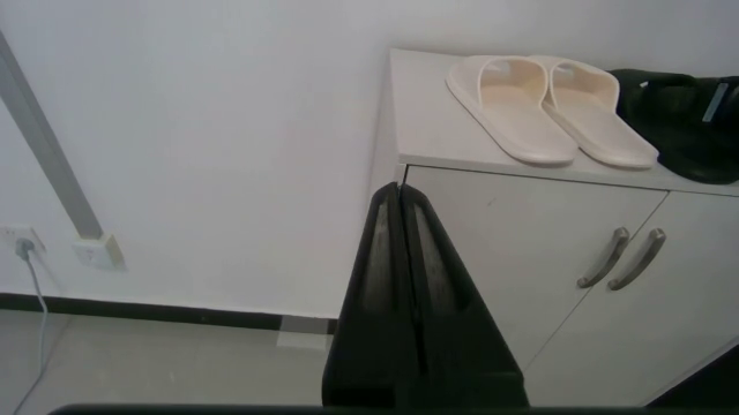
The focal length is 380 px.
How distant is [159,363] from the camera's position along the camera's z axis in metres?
0.865

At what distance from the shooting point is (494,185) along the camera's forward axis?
33.2 centimetres

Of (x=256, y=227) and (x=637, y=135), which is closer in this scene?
(x=637, y=135)

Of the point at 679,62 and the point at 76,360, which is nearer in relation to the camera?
the point at 679,62

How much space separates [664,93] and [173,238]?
0.816m

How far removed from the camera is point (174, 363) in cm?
87.0

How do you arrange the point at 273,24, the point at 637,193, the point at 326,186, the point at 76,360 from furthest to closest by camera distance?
the point at 76,360 → the point at 326,186 → the point at 273,24 → the point at 637,193

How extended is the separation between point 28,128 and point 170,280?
39.5cm

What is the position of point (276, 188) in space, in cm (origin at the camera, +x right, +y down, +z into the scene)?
(-16.3, -4.1, 67.7)

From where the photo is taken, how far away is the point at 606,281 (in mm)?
422

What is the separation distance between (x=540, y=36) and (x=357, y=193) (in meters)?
0.375

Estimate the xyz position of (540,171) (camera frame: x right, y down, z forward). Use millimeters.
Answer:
(151, -35, 323)

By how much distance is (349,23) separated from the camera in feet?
1.680

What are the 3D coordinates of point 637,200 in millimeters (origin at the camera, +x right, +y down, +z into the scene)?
(255, -11, 349)

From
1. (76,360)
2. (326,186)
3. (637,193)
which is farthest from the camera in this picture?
(76,360)

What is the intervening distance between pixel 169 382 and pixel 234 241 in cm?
38.2

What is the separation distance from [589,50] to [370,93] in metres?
0.328

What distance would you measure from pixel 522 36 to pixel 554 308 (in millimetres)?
375

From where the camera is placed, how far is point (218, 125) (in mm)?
602

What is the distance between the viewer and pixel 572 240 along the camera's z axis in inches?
15.02

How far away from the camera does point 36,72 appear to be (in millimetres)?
548

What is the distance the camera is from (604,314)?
463mm

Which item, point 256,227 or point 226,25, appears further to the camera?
point 256,227
